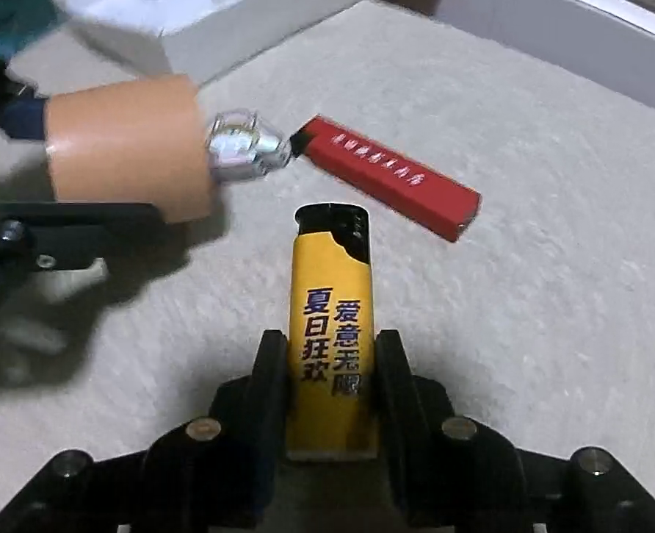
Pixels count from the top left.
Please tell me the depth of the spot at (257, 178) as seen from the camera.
18.1 centimetres
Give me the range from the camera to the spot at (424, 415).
8.4 centimetres
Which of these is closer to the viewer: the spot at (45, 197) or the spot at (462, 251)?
The spot at (462, 251)
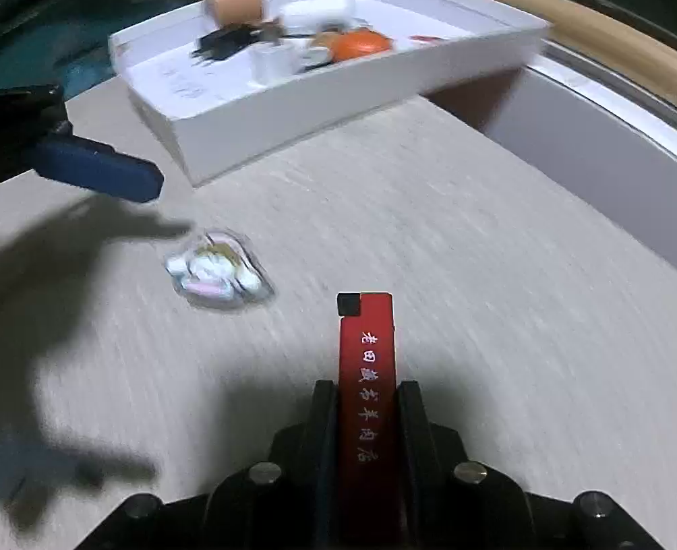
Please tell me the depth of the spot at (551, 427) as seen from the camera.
11.3 centimetres
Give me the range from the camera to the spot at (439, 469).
7.6 centimetres
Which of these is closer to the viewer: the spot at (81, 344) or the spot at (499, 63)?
The spot at (81, 344)
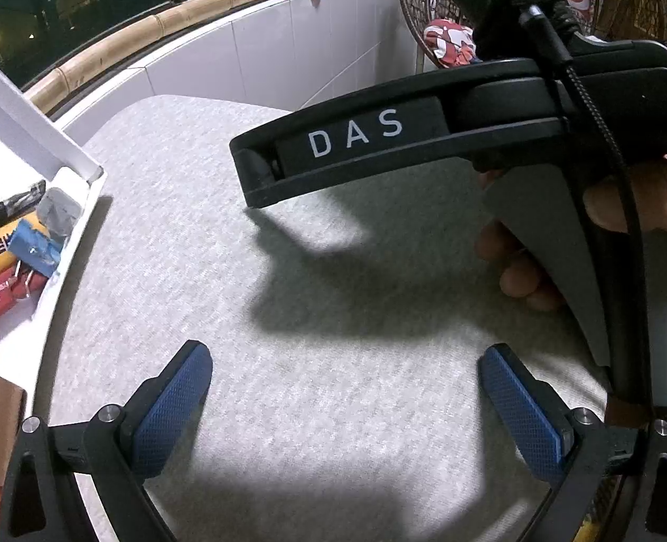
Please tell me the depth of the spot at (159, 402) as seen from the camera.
7.7 centimetres
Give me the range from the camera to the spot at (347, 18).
74.4 centimetres
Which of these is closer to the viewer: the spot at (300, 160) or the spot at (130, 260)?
The spot at (300, 160)
